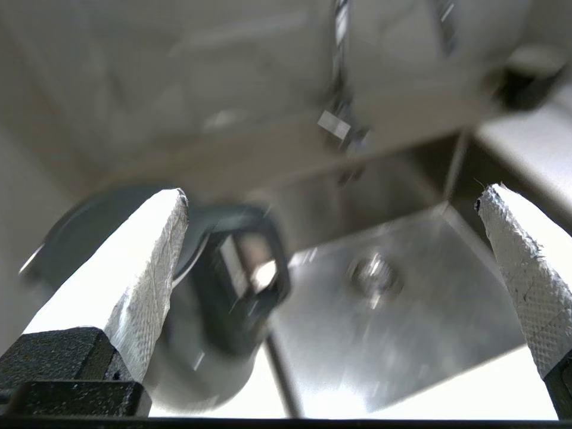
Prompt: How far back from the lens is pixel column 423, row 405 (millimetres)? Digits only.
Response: 403

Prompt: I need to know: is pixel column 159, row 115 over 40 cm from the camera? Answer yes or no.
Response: Yes.

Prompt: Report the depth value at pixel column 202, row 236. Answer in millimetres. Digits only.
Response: 286

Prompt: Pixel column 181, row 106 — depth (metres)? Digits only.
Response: 0.619

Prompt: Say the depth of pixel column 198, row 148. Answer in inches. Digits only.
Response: 26.9

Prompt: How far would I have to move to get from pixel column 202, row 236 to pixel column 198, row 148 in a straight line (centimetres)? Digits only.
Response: 42.7

